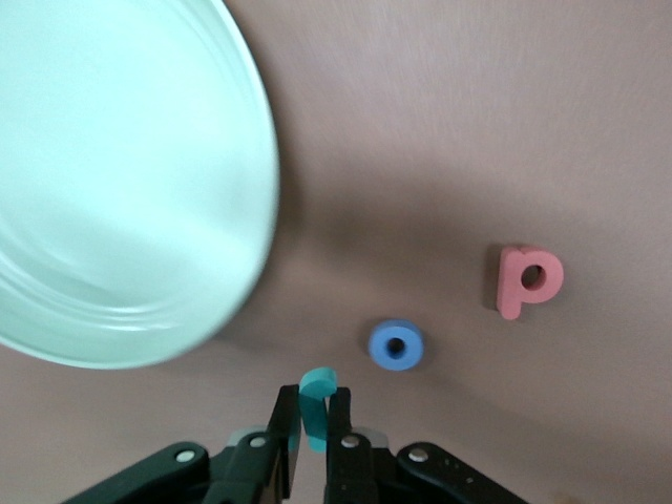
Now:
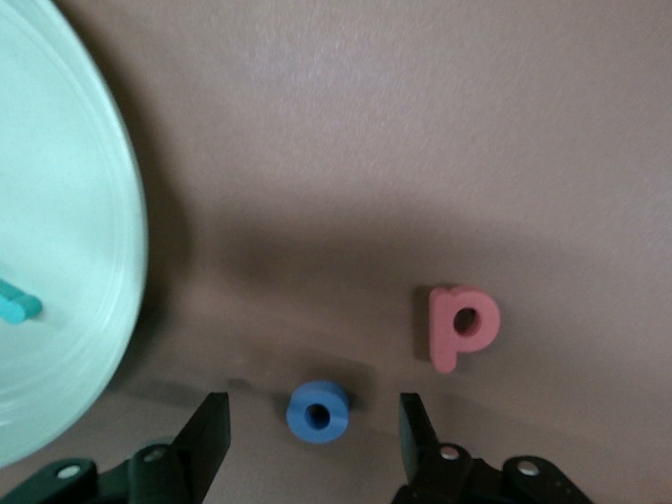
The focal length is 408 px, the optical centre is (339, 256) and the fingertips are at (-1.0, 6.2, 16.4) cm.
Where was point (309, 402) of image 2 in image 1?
[389, 336]
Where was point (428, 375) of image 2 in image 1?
[494, 321]
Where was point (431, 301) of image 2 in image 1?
[502, 258]
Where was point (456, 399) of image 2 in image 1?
[517, 344]
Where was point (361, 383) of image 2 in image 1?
[435, 324]
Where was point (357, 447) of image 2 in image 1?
[427, 378]
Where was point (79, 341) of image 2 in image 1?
[208, 276]
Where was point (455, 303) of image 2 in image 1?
[523, 261]
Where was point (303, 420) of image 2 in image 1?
[383, 350]
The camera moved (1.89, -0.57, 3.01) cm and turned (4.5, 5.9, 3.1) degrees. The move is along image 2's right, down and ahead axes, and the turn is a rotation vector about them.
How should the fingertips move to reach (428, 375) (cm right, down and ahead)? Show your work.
Same point in image 1: (494, 321)
Lens distortion: small
With the camera's turn undone = (494, 321) rotated by (-4.5, -5.9, -3.1) degrees = (453, 344)
Parallax in y = 344 - 375 = -31 px
Pixels from centre = 344 - 256 = 88 px
Depth = (focal length * move down - pixels from centre * move ahead) / parallax = (408 * (-0.57) - 88 * 3.01) / (-31) = (-232.56 - 264.88) / (-31) = -497.44 / (-31) = 16.0 cm
Right of the camera = (x - centre x) * depth / focal length = (428 - 339) * 16.0 / 408 = 3.5 cm
Down from the camera = (y - centre y) * depth / focal length = (375 - 256) * 16.0 / 408 = 4.7 cm
From the fingertips = (right, down, depth) - fingertips = (3.5, 4.7, 16.0) - (-1.0, 6.2, 16.4) = (4.5, -1.5, -0.4) cm
Between the fingers? maybe
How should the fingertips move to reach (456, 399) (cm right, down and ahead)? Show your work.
Same point in image 1: (517, 344)
Lens distortion: small
With the camera's turn undone = (517, 344) rotated by (-4.5, -5.9, -3.1) degrees = (477, 365)
Parallax in y = 365 - 399 = -34 px
Pixels from centre = 365 - 256 = 109 px
Depth = (focal length * move down - pixels from centre * move ahead) / parallax = (408 * (-0.57) - 109 * 3.01) / (-34) = (-232.56 - 328.09) / (-34) = -560.65 / (-34) = 16.5 cm
Right of the camera = (x - centre x) * depth / focal length = (456 - 339) * 16.5 / 408 = 4.7 cm
Down from the camera = (y - centre y) * depth / focal length = (399 - 256) * 16.5 / 408 = 5.8 cm
From the fingertips = (right, down, depth) - fingertips = (4.7, 5.8, 16.5) - (-1.0, 6.2, 16.4) = (5.7, -0.4, 0.1) cm
Between the fingers? no
